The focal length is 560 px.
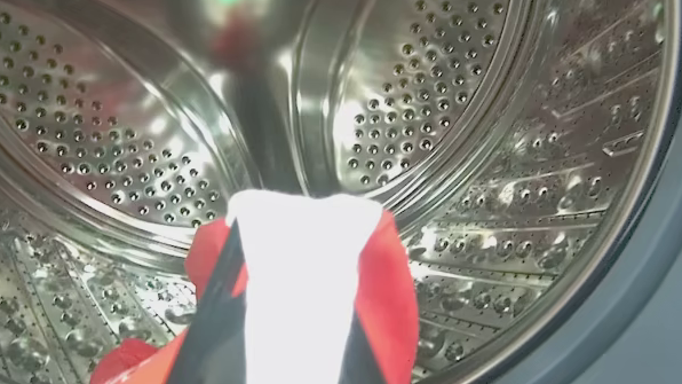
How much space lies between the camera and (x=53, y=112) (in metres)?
0.37

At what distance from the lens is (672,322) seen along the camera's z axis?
167mm

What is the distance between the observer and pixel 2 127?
0.36 meters

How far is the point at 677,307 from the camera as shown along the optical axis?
0.17 metres

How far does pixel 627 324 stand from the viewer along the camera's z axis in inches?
7.16

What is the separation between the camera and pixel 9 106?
36.0 cm

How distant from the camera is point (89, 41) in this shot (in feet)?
1.22

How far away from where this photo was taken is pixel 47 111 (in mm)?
368
